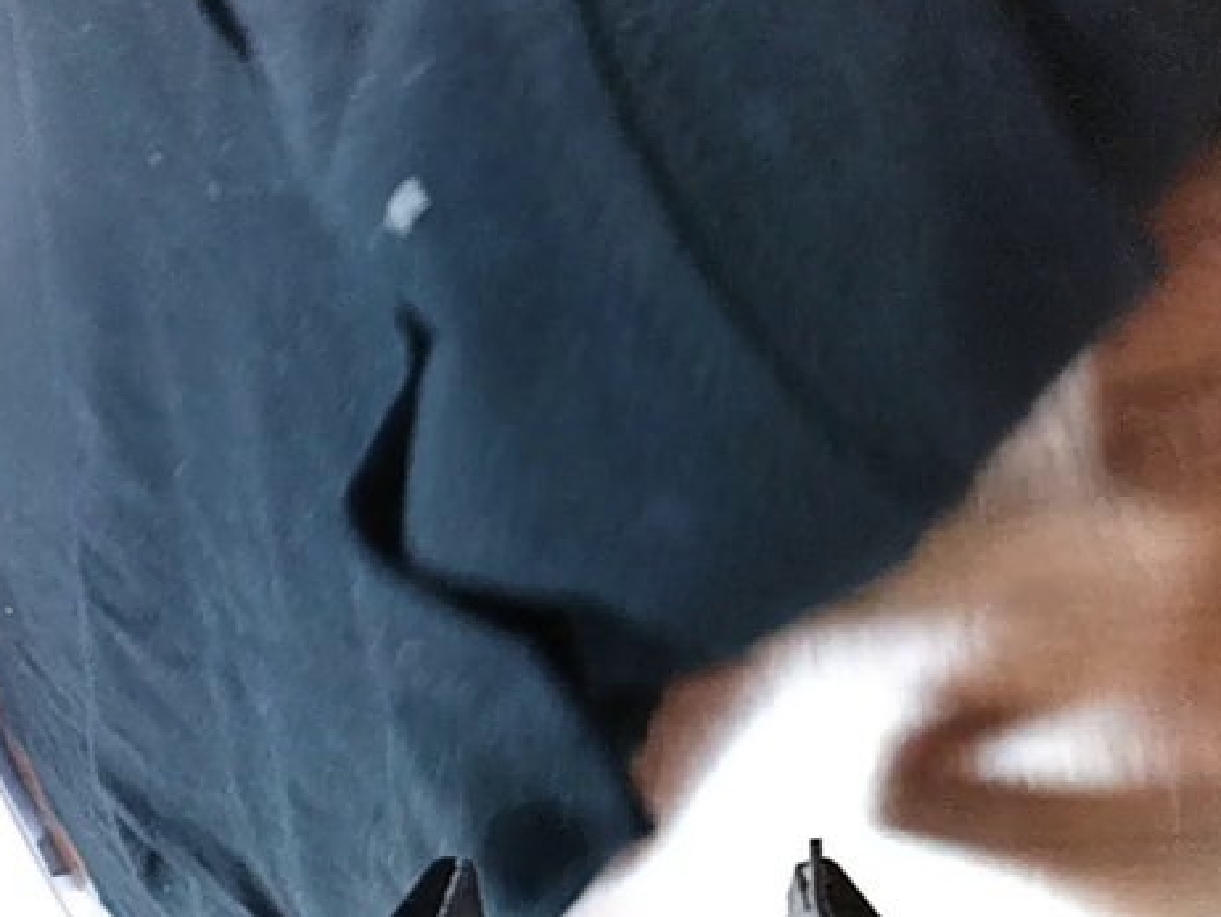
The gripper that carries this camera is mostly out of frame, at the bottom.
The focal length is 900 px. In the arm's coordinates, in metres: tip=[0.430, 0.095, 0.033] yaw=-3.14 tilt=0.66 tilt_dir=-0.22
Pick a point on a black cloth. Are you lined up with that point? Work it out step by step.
Black cloth: pixel (244, 162)
Going straight down, the gripper lands at: (733, 810)
Offset right in the image ≈ -0.086 m
Offset up in the image ≈ 0.084 m
Image right, in the arm's axes = (cos(yaw), sin(yaw)) = (cos(-3.14), sin(-3.14)) = (-1.000, -0.002)
Image up, in the arm's axes = (-sin(yaw), cos(yaw)) = (0.002, -1.000)
Move = offset right · image right + offset up · image up = -0.086 · (-1.000, -0.002) + 0.084 · (0.002, -1.000) = (0.086, -0.084) m
New position = tip + move = (0.430, 0.095) + (0.086, -0.084) = (0.516, 0.011) m
Distance to move = √(0.086² + (-0.084)²) = 0.120 m
Lined up (within 0.02 m)? 0.120 ≥ 0.02, so no
